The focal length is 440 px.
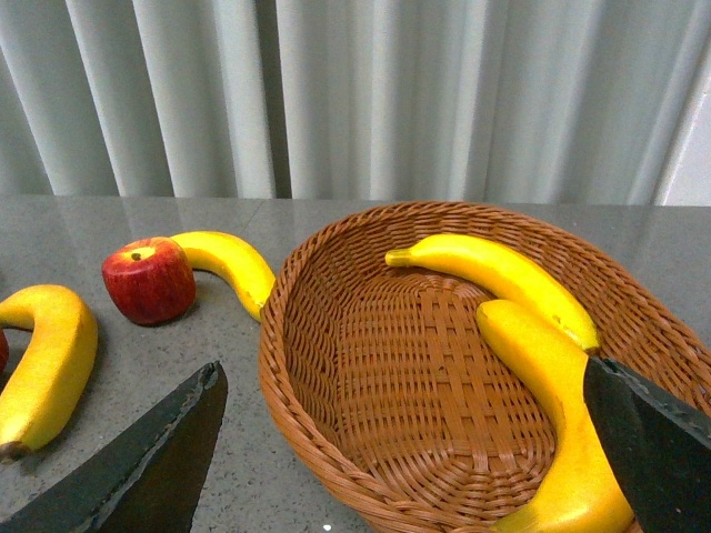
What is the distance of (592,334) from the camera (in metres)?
0.294

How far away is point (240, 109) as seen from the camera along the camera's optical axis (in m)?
0.592

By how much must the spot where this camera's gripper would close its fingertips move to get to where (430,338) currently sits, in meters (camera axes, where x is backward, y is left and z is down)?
(-0.243, -0.050, 0.029)

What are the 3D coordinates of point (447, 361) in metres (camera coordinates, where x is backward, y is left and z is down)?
(-0.320, -0.066, 0.065)

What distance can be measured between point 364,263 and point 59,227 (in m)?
0.411

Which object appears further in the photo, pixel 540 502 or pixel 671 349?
pixel 671 349

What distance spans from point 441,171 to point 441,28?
0.608ft

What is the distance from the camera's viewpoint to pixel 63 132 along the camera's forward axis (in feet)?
2.031

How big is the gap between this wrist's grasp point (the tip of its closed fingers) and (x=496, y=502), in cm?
17.5

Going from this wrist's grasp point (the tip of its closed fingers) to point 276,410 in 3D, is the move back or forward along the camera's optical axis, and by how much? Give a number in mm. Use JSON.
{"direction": "forward", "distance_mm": 111}

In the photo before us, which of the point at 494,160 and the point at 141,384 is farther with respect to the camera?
the point at 494,160

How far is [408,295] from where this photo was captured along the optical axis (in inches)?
15.50

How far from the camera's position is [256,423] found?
28.5cm

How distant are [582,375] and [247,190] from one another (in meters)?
0.526

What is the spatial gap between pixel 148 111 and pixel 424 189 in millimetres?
411

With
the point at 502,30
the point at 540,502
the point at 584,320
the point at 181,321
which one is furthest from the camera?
the point at 502,30

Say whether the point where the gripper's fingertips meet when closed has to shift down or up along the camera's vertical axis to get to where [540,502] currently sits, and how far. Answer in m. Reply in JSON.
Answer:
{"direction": "down", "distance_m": 0.078}

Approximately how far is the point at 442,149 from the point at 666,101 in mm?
284

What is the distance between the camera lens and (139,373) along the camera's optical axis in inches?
12.83

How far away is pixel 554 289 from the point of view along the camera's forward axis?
0.330 metres

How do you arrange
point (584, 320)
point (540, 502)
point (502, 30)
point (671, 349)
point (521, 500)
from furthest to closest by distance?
point (502, 30)
point (584, 320)
point (671, 349)
point (521, 500)
point (540, 502)

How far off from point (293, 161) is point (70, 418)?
42.7cm

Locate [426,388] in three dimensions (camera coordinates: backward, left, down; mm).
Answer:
(-298, -47, 78)

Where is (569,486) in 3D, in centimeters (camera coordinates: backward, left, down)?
(-19.2, -9.4, 9.4)

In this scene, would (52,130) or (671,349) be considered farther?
(52,130)

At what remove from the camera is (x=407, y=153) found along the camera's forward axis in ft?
2.066

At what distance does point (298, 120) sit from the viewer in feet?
1.930
